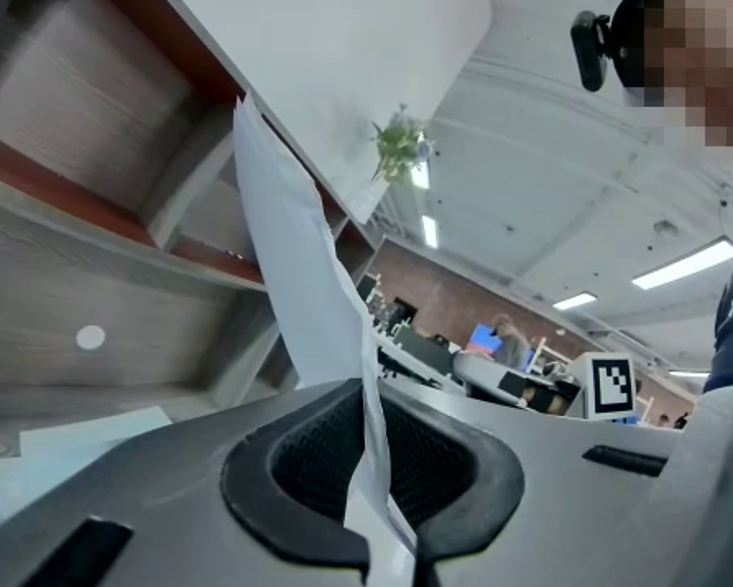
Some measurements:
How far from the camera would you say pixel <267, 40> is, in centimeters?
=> Roughly 26.8 cm.
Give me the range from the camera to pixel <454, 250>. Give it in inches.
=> 198.7 in or so.
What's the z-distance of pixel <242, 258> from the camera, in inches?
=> About 19.9 in.
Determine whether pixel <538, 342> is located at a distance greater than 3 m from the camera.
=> yes
